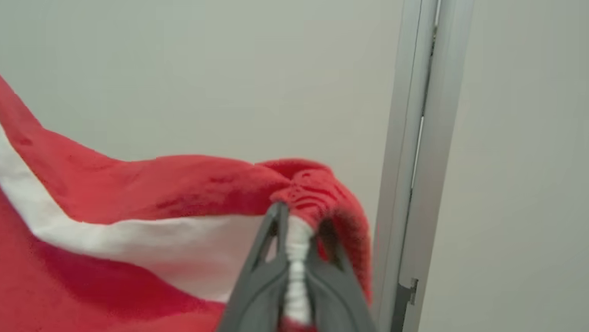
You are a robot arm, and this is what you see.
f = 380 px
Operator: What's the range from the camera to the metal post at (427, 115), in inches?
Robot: 16.7
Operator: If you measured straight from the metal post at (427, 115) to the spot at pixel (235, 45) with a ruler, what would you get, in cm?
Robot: 25.7
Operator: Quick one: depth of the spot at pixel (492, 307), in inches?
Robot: 16.3
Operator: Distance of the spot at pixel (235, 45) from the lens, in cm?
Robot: 50.0
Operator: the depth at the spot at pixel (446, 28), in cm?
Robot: 40.8
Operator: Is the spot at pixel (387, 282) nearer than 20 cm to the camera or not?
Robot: no
